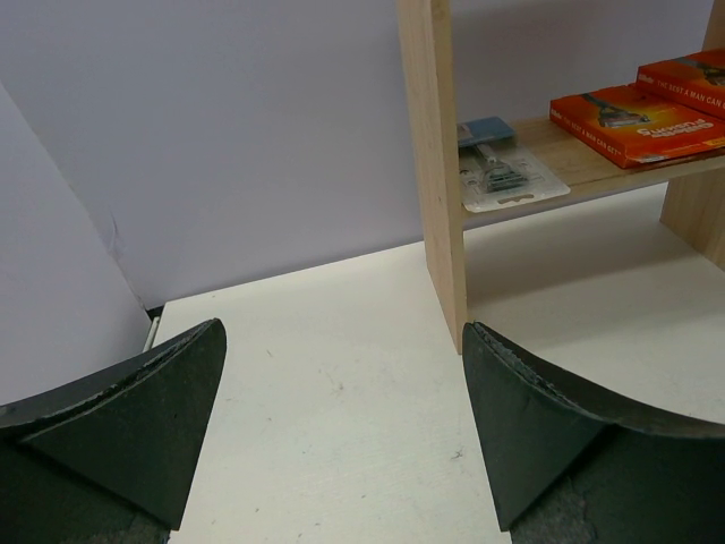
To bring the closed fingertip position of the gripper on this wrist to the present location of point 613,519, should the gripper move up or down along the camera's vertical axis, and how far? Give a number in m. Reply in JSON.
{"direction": "down", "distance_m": 0.018}

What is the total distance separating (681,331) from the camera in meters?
0.537

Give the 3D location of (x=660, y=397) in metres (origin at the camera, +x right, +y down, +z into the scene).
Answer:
(0.323, 0.129, 0.473)

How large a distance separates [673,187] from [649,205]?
0.085m

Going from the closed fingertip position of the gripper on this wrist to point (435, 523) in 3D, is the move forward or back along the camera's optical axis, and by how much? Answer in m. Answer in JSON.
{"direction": "forward", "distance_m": 0.268}

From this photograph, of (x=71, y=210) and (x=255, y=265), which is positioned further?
(x=255, y=265)

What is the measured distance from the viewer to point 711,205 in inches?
23.68

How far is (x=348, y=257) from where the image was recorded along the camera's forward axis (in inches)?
31.29

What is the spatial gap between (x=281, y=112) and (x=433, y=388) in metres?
0.430

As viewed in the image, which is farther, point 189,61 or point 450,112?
point 189,61

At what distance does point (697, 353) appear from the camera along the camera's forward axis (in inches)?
20.00

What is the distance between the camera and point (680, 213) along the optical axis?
66.5 cm

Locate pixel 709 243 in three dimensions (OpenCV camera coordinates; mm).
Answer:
(492, -48, 619)

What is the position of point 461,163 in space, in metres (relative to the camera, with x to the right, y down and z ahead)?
(0.118, -0.132, 0.517)

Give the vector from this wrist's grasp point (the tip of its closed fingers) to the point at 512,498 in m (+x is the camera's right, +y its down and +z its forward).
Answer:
(0.040, 0.034, -0.048)

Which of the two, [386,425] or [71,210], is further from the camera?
[71,210]

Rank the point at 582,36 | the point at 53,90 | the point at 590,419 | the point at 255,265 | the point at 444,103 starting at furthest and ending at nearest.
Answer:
the point at 255,265
the point at 582,36
the point at 53,90
the point at 444,103
the point at 590,419

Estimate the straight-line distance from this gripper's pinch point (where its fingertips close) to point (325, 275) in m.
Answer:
0.615

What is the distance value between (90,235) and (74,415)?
27.94 inches

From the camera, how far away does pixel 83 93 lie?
1.908 ft

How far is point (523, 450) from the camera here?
3.70 inches

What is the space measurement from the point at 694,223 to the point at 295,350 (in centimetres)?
60.6

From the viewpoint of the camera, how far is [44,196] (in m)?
0.590

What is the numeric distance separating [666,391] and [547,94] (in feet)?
1.453

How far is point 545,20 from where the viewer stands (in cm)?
60.5

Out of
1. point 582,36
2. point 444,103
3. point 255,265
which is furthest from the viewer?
point 255,265

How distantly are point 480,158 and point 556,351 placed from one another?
0.255 m
